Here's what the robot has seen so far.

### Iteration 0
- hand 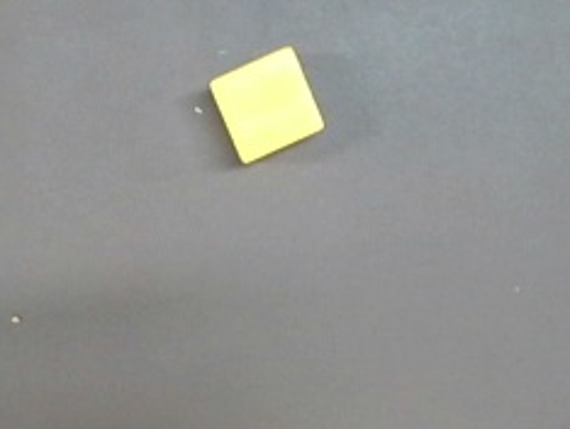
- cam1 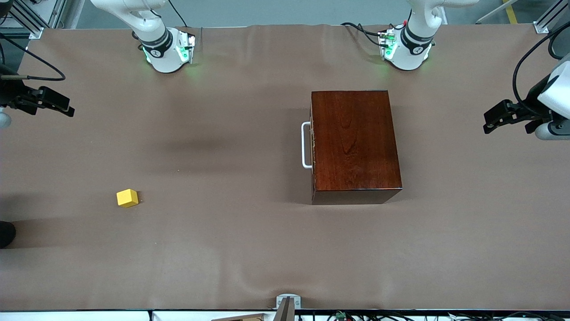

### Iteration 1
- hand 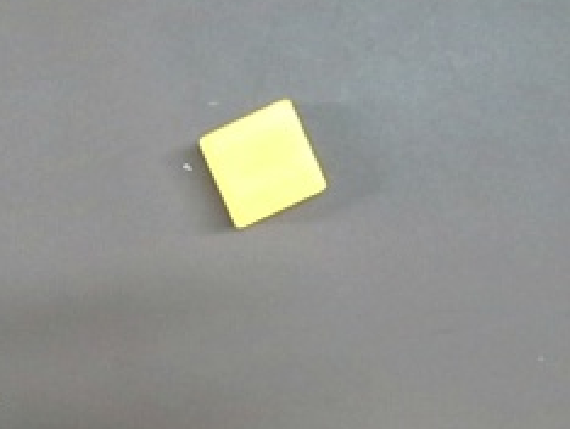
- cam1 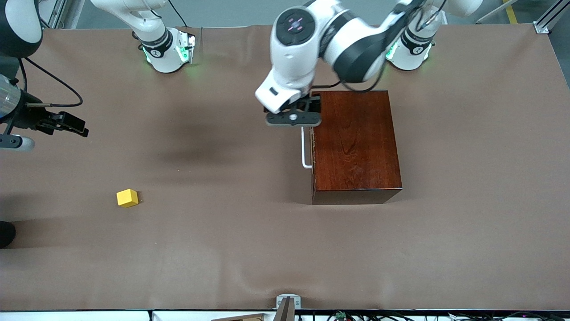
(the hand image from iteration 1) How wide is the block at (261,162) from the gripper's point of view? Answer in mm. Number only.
54
